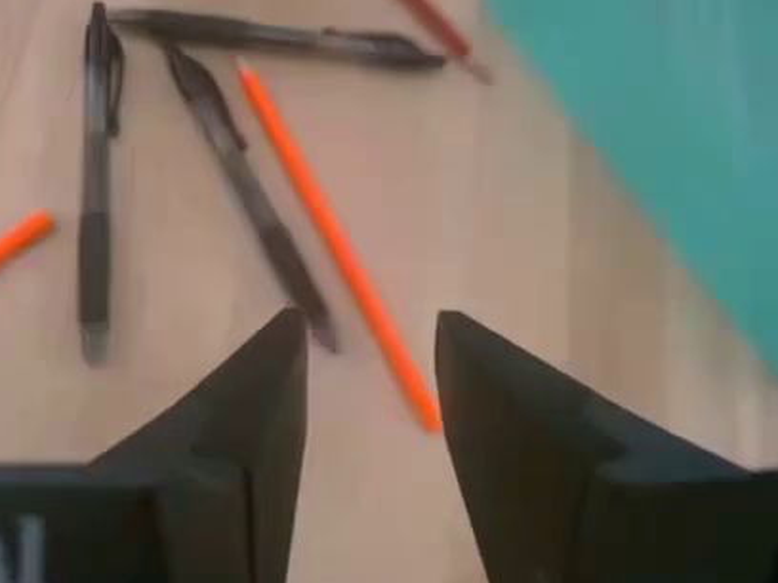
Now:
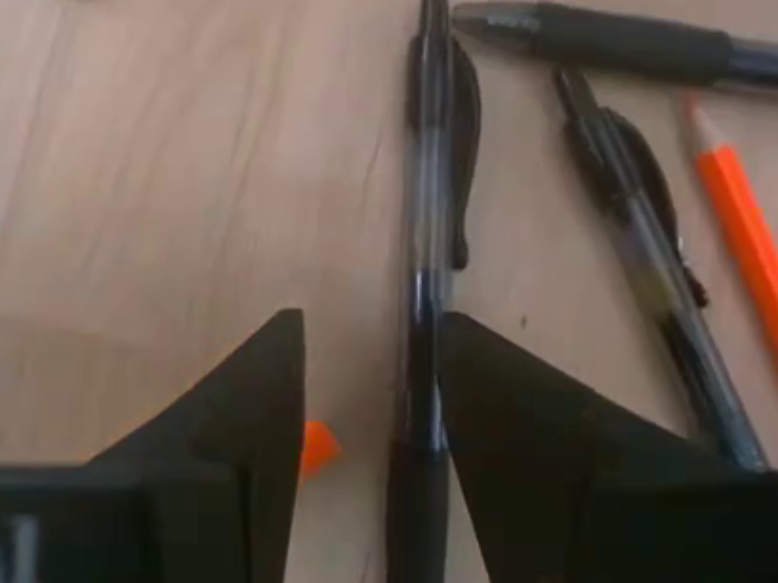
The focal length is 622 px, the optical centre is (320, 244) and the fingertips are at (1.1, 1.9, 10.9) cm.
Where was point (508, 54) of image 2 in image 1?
[138, 33]
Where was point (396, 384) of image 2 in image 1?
[82, 190]
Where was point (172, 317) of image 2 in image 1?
out of view
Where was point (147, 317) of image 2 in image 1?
out of view
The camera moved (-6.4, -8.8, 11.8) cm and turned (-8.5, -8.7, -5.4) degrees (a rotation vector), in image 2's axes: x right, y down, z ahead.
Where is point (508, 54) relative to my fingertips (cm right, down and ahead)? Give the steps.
Same point in image 1: (138, 33)
Lens distortion: small
Without the rotation = (138, 33) rotated by (8.5, 8.7, 5.4) degrees = (254, -80)
Shift in x = 254 - 508 = -254 px
Pixels from centre = 254 - 320 = -66 px
Depth = (focal length · move right - pixels from centre · move ahead) / shift = (622 · (-6.4) - (-66) · 11.8) / (-254) = (-3980.8 - (-778.8)) / (-254) = -3202 / (-254) = 12.6 cm
Right of the camera = (x - centre x) · depth / focal length = (508 - 320) · 12.6 / 622 = 3.8 cm
Down from the camera = (y - centre y) · depth / focal length = (54 - 244) · 12.6 / 622 = -3.8 cm
From the fingertips = (right, down, depth) - fingertips = (3.8, -3.8, 12.6) - (1.1, 1.9, 10.9) = (2.7, -5.7, 1.7) cm
Would closing now pinch that exact spot? no
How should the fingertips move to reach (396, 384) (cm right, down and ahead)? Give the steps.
Same point in image 1: (82, 190)
Lens distortion: small
Without the rotation = (82, 190) rotated by (8.5, 8.7, 5.4) degrees = (191, 82)
Shift in y = 82 - 384 = -302 px
Pixels from centre = 82 - 244 = -162 px
Depth = (focal length · move down - pixels from centre · move ahead) / shift = (622 · (-8.8) - (-162) · 11.8) / (-302) = (-5473.6 - (-1911.6)) / (-302) = -3562 / (-302) = 11.8 cm
Right of the camera = (x - centre x) · depth / focal length = (396 - 320) · 11.8 / 622 = 1.4 cm
Down from the camera = (y - centre y) · depth / focal length = (384 - 244) · 11.8 / 622 = 2.7 cm
From the fingertips = (right, down, depth) - fingertips = (1.4, 2.7, 11.8) - (1.1, 1.9, 10.9) = (0.3, 0.8, 0.9) cm
Would closing now pinch that exact spot? maybe
